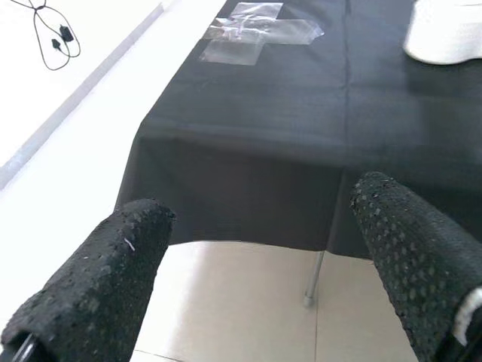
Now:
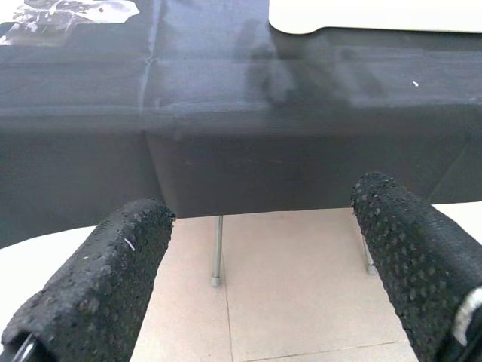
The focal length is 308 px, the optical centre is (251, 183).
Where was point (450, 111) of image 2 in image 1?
out of view
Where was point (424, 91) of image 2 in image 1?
out of view
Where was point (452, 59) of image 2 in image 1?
out of view
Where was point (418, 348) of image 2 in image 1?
on the gripper
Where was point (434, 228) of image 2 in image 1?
on the gripper
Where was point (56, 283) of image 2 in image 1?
on the gripper
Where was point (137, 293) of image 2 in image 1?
on the gripper
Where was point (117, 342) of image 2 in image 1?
on the gripper
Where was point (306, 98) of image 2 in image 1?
out of view
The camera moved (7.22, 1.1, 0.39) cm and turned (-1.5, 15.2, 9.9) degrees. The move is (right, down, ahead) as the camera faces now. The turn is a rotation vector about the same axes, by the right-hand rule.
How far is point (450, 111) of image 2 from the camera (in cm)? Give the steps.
Match in image 1: out of view, so can't triangulate
Estimated depth: about 22.0 cm
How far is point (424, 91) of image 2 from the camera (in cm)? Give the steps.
Match in image 1: out of view, so can't triangulate
Estimated depth: about 22.7 cm
